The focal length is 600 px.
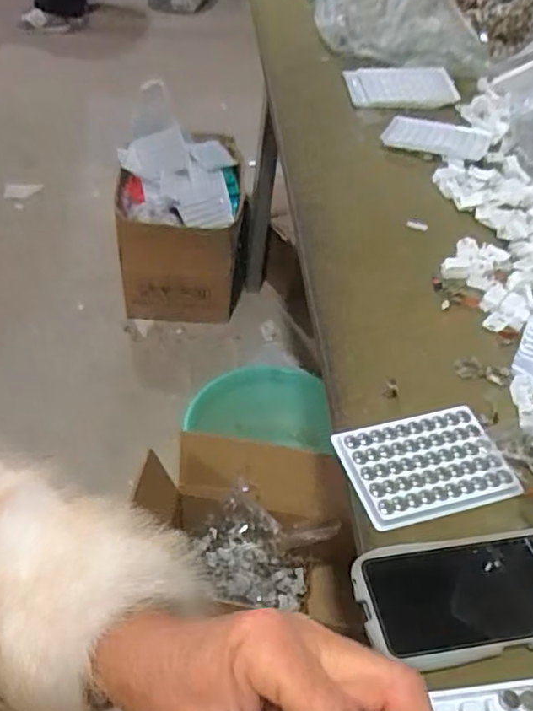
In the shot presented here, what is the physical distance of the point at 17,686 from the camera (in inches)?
9.11

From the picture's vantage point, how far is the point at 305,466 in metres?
0.990

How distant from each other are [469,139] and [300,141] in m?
0.218

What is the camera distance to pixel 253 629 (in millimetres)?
206

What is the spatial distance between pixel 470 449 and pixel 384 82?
25.55 inches

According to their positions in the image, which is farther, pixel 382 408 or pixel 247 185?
pixel 247 185

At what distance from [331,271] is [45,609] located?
49.4cm

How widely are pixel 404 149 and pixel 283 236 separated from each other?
843 mm

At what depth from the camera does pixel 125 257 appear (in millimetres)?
1455

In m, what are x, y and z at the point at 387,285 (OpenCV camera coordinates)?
(0.121, -0.060, 0.656)

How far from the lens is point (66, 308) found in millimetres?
1543

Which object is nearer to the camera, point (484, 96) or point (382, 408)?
point (382, 408)

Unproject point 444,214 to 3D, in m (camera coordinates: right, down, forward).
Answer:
(0.201, -0.147, 0.753)

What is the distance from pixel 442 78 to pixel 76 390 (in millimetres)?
1068

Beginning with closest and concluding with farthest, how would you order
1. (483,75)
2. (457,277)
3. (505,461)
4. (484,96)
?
(505,461)
(457,277)
(484,96)
(483,75)

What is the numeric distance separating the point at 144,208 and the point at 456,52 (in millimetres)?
714

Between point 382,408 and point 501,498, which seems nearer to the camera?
point 501,498

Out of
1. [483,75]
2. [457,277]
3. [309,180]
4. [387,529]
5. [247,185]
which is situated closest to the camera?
[387,529]

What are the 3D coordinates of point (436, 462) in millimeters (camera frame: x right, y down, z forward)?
(135, 94, 486)

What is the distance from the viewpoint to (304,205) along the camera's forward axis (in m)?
0.745

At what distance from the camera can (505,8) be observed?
3.817 feet

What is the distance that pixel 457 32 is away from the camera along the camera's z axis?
103.0 cm

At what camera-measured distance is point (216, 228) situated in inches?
58.01
